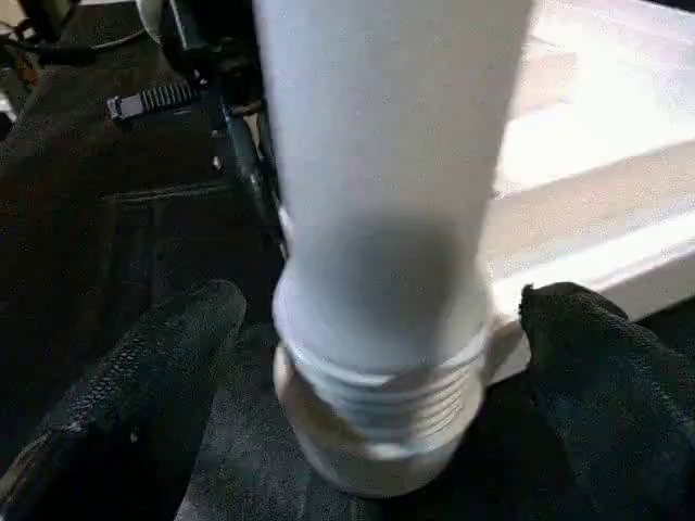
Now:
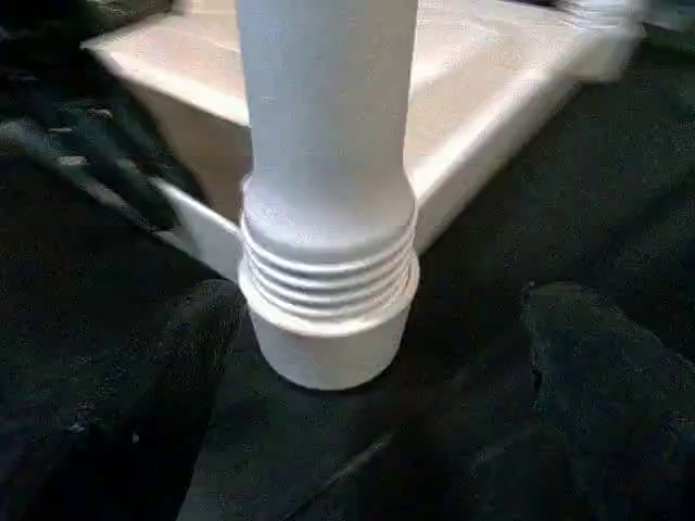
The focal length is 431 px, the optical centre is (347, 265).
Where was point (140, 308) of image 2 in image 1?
[253, 356]
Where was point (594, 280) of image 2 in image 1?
out of view
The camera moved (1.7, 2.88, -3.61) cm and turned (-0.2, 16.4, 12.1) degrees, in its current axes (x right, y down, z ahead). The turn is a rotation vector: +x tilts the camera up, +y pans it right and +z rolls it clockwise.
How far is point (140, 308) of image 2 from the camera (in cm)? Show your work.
In image 1: (253, 356)
Lens distortion: small
With the camera's turn undone = (253, 356) rotated by (0.2, -16.4, -12.1) degrees = (137, 397)
Disparity in y = 397 - 308 = 89 px
Pixels from centre = 397 - 265 = 132 px
Depth = (focal length · move down - pixels from centre · move ahead) / disparity = (431 · 2.88 - 132 · (-3.61)) / 89 = (1241.28 - (-476.52)) / 89 = 1717.8 / 89 = 19.3 cm
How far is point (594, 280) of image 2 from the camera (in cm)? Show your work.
In image 1: out of view, so can't triangulate
Estimated depth ≈ 21.1 cm
